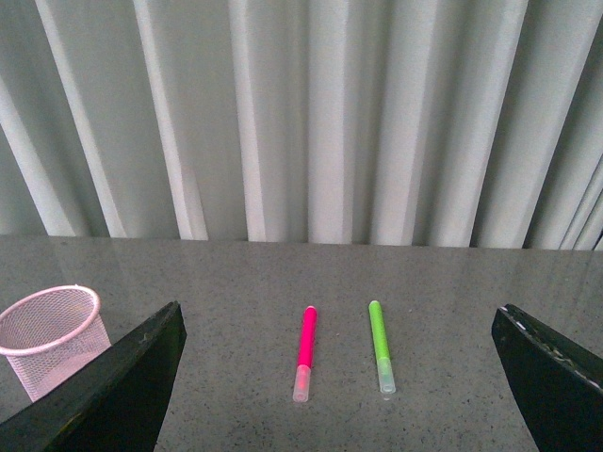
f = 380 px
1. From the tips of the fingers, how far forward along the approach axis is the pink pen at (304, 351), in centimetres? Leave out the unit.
22.1
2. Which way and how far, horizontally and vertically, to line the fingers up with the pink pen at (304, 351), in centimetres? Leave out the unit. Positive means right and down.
(-0.6, 25.9)
